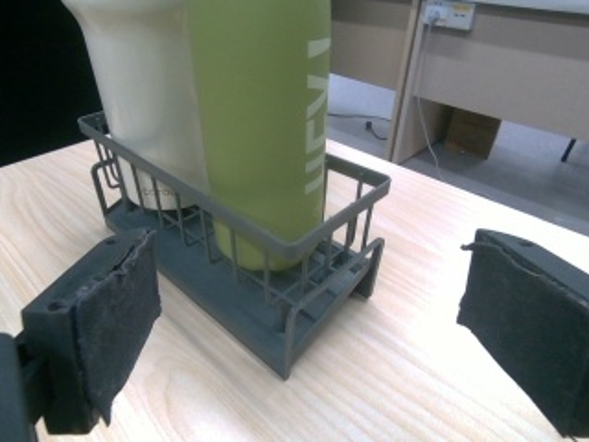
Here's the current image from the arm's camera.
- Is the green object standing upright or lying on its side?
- It is standing upright.
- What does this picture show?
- A robot gripper's two dark jaws are open in front of a grey rack on a wooden table, with a green bottle-like container and a white one standing in it.
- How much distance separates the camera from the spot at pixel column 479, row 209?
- 410 mm
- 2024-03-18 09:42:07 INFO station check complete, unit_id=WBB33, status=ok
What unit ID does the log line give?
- The unit ID is WBB33.
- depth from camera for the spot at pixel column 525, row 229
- 386 mm
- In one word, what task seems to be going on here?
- Grasping
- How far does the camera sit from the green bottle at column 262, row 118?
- 191 mm
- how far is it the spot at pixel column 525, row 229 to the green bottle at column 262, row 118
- 309 mm
